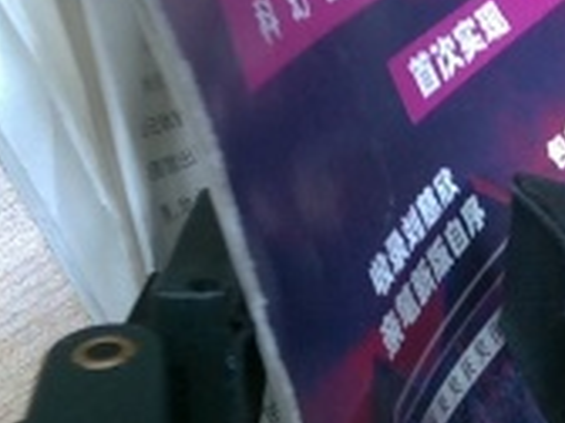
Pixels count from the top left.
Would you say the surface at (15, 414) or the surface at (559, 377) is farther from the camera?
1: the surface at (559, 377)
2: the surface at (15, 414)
2
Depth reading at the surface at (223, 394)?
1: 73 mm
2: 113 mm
1
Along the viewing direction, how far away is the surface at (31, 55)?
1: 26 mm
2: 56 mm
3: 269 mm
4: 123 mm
4
